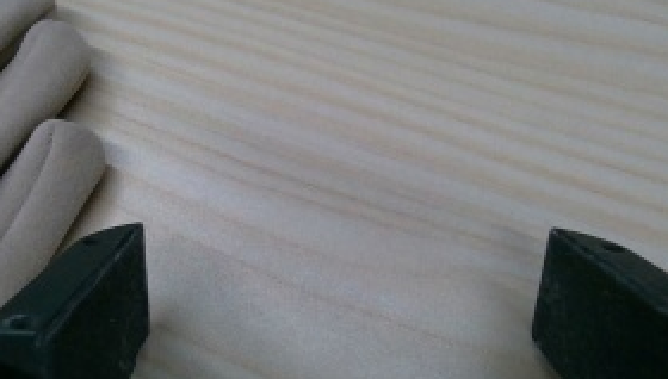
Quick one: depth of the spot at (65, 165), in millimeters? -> Somewhere near 116 millimeters.
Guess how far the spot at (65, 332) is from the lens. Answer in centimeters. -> It's about 5.9 centimeters away.
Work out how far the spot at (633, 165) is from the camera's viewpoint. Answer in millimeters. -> 129 millimeters, roughly.
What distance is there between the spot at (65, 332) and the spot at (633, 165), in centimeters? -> I get 12.7 centimeters.
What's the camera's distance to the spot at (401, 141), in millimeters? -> That's 130 millimeters.
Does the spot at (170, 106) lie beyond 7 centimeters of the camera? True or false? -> true
